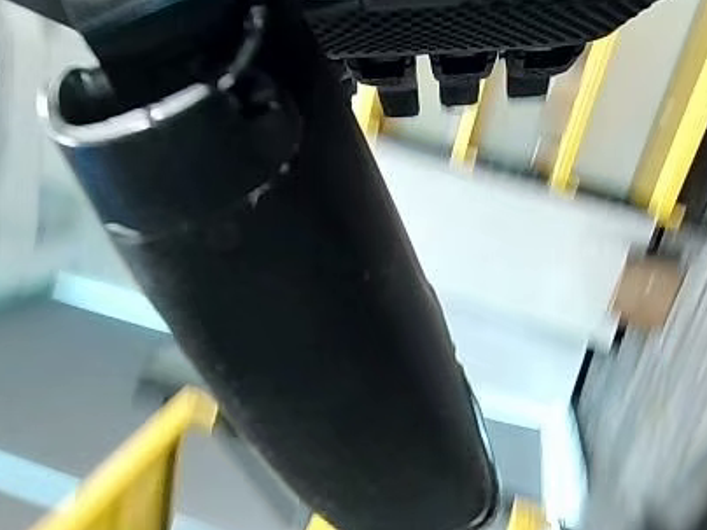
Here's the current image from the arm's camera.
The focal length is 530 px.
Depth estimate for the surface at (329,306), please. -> 6.8 cm
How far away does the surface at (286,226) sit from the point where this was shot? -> 6.2 cm
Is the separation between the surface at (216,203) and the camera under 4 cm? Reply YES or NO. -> NO
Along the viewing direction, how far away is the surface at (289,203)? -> 6.1 cm
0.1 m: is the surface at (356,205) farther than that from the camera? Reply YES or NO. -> NO
